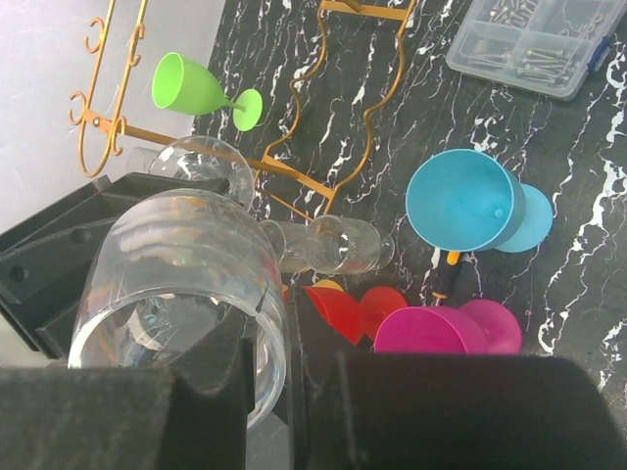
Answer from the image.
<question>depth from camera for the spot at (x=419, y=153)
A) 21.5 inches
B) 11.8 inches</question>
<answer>A</answer>
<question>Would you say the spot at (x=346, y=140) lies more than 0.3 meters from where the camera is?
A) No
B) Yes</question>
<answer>B</answer>
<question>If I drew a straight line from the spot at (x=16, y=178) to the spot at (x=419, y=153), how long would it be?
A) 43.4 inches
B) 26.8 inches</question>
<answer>B</answer>
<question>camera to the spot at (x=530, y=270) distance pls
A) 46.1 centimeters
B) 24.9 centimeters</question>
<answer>A</answer>
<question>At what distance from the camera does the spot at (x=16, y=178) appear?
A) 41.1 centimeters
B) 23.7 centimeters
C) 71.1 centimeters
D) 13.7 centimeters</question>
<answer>C</answer>
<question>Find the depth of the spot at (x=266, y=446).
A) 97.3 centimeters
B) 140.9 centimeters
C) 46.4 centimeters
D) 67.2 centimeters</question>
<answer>D</answer>
